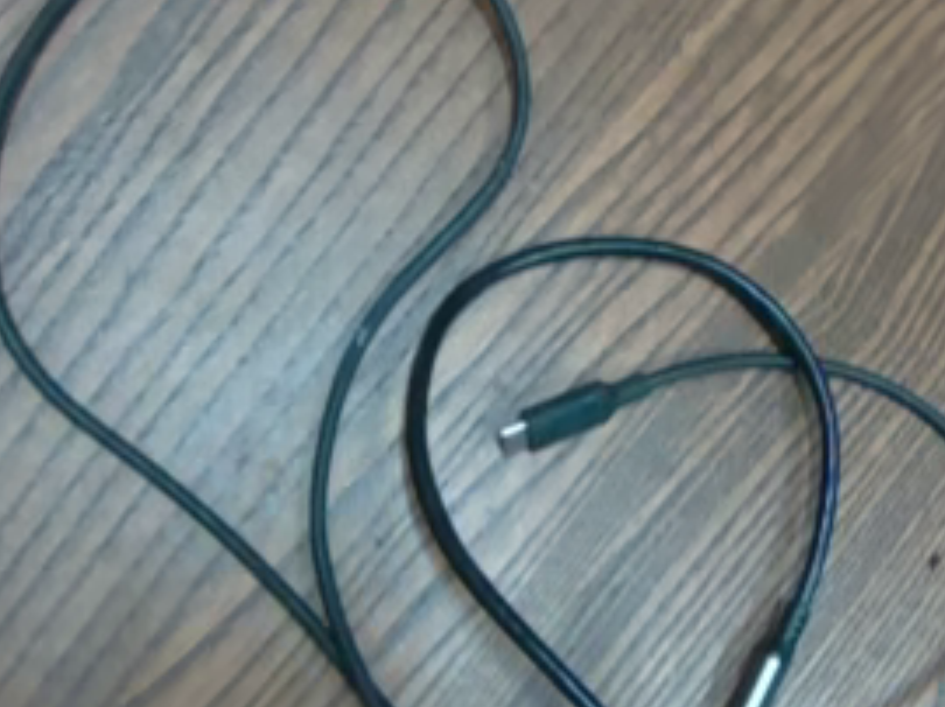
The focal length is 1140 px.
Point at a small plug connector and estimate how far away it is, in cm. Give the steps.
Pixel: (558, 418)
Edges: (499, 444), (618, 393)
Size in pixels = √((618 - 499)² + (444 - 393)²) = 129 px
Actual size ≈ 3.3 cm
Depth = focal length × actual size / size in pixels = 1140 × 3.3 / 129 = 29.2 cm
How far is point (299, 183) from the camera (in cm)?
28.4
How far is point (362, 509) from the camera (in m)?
0.278
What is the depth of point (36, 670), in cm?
25.6
